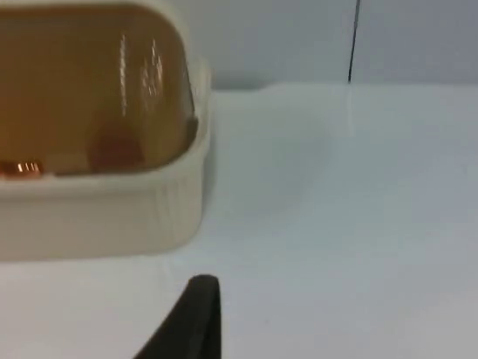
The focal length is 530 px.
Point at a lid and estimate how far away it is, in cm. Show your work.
Position in the image: (78, 87)
Edge pixels: (78, 4), (80, 174)
Size in the image = sqrt((80 - 78)^2 + (174 - 4)^2) = 170 px
True size: about 16.6 cm
Distance from the camera = focal length * true size / size in the image = 530 * 16.6 / 170 = 51.8 cm
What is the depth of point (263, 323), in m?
0.518
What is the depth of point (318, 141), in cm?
74.6
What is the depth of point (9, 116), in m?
0.528
